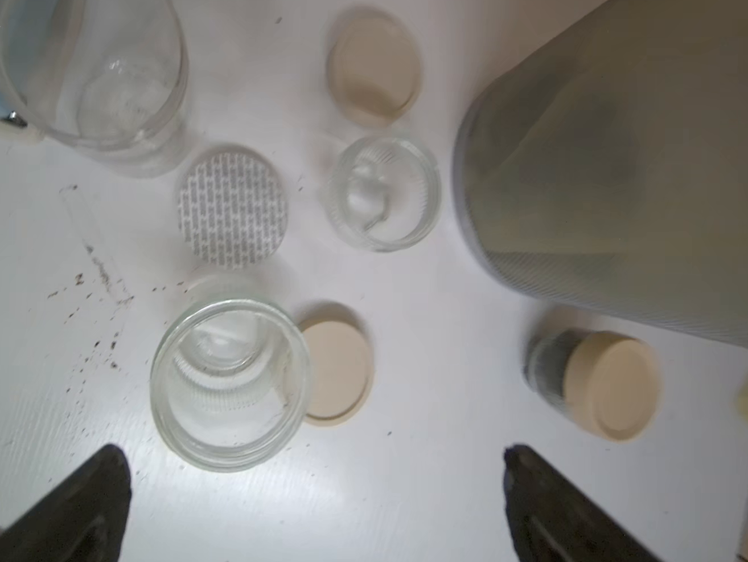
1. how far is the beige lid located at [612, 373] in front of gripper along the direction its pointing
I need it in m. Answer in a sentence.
Along the gripper's pointing direction, the beige lid located at [612, 373] lies ahead of the fingertips by 0.168 m.
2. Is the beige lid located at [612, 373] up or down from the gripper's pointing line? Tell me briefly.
It's down in the gripper's frame.
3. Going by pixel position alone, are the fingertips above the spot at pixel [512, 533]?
Yes.
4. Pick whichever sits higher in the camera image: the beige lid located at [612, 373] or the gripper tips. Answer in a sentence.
In the camera image, the beige lid located at [612, 373] appears higher than the gripper tips.
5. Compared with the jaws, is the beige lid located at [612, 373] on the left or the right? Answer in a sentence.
To center on the beige lid located at [612, 373], the arm must translate right.
